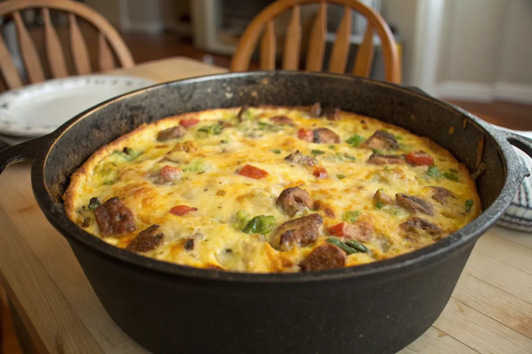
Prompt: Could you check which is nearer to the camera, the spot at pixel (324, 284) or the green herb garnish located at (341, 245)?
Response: the spot at pixel (324, 284)

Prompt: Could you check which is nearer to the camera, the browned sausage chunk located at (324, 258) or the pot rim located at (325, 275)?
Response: the pot rim

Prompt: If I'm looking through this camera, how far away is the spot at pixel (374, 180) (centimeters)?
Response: approx. 55.9cm

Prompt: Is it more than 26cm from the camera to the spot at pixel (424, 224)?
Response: yes

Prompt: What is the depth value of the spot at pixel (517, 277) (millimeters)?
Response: approx. 514mm

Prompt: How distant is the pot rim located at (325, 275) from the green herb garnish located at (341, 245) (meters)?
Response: approx. 0.100m

